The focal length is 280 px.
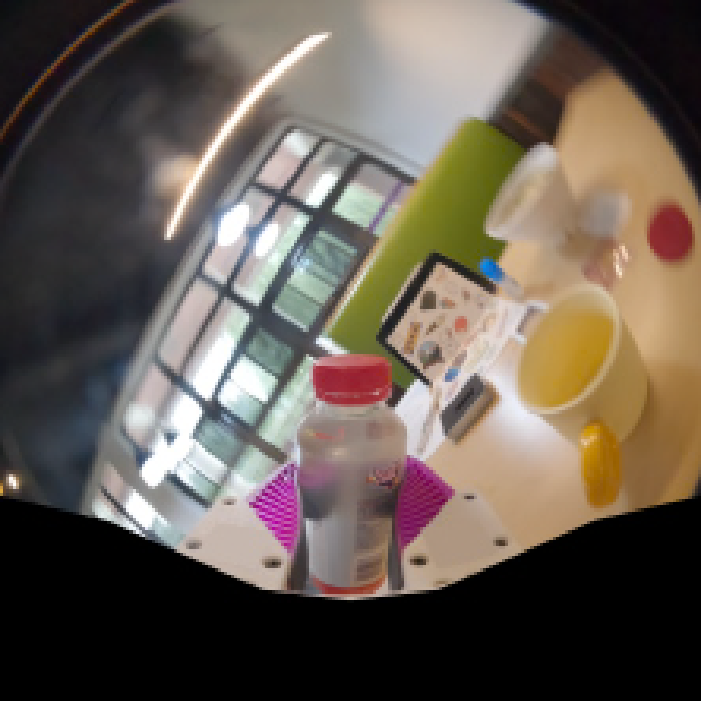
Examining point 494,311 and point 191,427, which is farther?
point 191,427

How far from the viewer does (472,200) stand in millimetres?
983

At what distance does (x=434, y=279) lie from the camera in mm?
568

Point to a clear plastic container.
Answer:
(541, 213)

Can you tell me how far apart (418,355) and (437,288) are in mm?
148

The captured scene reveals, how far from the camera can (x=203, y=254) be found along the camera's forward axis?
112.58 inches

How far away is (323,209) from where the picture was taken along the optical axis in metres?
2.819

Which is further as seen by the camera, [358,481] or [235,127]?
[235,127]

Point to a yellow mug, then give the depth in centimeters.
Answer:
(582, 367), 16.3 centimeters

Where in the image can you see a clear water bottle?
(348,487)

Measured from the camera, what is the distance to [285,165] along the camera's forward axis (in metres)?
2.699

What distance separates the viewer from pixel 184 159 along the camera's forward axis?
180.4 centimetres

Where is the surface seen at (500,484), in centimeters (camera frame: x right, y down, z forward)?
(14.9, 13.4, 22.1)

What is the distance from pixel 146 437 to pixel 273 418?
6.683ft

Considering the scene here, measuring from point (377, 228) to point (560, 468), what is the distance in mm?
3028

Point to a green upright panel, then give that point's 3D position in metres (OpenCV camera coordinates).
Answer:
(478, 187), at (0.562, -0.716, 0.960)

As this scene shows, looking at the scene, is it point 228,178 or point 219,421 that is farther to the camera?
point 219,421

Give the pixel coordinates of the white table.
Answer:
(667, 456)

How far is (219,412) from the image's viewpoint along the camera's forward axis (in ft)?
10.343

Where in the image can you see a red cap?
[352, 380]

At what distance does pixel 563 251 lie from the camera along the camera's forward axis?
30.0 cm

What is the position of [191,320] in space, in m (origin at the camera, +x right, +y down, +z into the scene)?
(-1.979, -0.369, 3.003)

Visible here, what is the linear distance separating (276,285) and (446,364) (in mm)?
2767
